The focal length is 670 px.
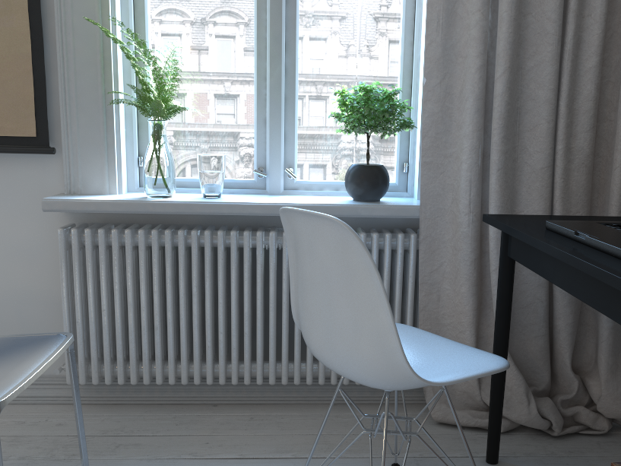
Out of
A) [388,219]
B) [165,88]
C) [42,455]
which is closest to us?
[42,455]

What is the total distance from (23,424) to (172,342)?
553 mm

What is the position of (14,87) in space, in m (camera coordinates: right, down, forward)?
(-0.97, -0.48, 2.28)

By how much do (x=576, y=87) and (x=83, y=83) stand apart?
1.60 metres

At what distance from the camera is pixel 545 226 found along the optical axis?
173cm

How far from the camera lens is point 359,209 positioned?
2.22 meters

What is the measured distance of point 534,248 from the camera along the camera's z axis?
66.2 inches

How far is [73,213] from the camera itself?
239 cm

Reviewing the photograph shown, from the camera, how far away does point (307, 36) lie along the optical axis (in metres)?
2.43

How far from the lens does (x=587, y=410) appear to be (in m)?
2.20

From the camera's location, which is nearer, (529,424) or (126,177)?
(529,424)

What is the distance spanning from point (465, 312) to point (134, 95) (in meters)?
1.36

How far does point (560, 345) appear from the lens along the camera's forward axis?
85.6 inches

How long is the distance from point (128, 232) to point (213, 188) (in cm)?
31

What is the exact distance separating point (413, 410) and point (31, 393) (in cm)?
138

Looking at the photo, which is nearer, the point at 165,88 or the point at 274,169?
the point at 165,88

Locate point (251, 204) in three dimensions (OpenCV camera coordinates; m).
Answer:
(-0.19, -0.09, 2.21)

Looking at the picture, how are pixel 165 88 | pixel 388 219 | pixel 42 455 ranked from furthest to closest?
pixel 388 219 → pixel 165 88 → pixel 42 455

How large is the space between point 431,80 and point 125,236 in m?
1.12

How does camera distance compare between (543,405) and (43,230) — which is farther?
(43,230)

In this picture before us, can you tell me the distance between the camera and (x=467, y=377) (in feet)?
4.87

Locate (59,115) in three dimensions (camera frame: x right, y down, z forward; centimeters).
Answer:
(-85, -39, 234)

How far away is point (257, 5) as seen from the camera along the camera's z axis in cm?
239
